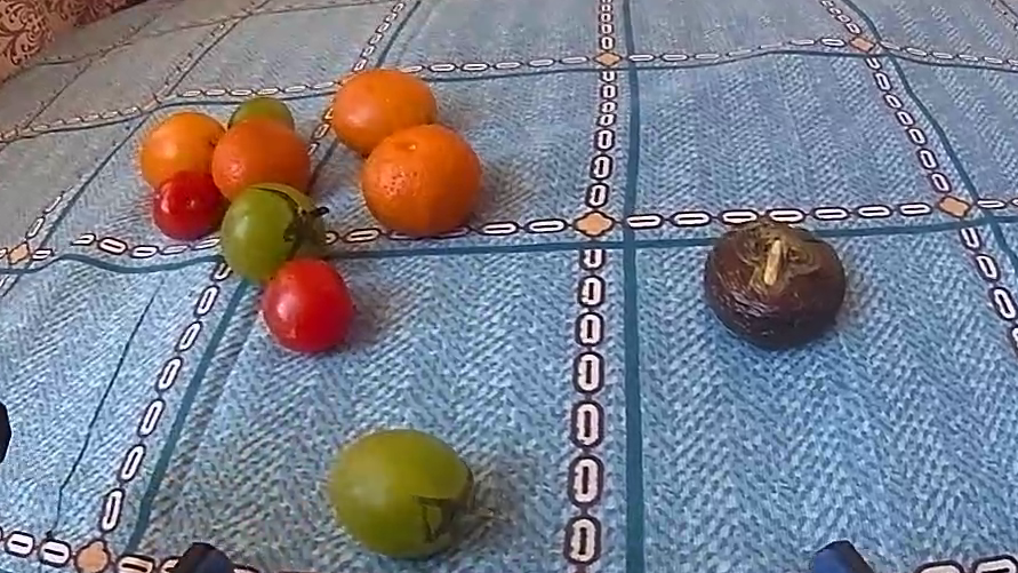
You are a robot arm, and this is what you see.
Query: Work out how far the lone green tomato is from the camera's viewpoint.
Result: Around 139 millimeters
Query: Is the width of the lone green tomato above 55 millimeters?
Result: No
